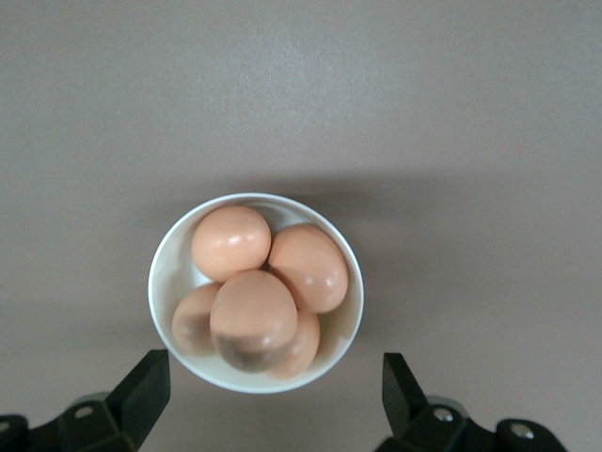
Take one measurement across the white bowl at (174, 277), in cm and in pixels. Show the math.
True size ≈ 12.0 cm
Edge pixels: (149, 293), (363, 293)
Size in pixels = 363 - 149 = 214 px
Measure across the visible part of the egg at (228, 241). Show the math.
True size ≈ 4.6 cm
Edge pixels: (192, 256), (268, 226)
Size in pixels = √((268 - 192)² + (256 - 226)²) = 82 px
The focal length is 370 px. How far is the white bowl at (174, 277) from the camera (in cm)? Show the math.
Distance = focal length × true size / size in pixels = 370 × 12.0 / 214 = 20.7 cm
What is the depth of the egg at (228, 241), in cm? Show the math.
Distance = focal length × true size / size in pixels = 370 × 4.6 / 82 = 20.8 cm
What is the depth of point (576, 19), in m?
0.21
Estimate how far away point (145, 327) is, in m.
0.26
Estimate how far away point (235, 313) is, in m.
0.18
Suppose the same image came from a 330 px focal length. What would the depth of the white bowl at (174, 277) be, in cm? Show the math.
Distance = focal length × true size / size in pixels = 330 × 12.0 / 214 = 18.5 cm
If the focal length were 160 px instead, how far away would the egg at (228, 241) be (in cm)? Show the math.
Distance = focal length × true size / size in pixels = 160 × 4.6 / 82 = 9.0 cm
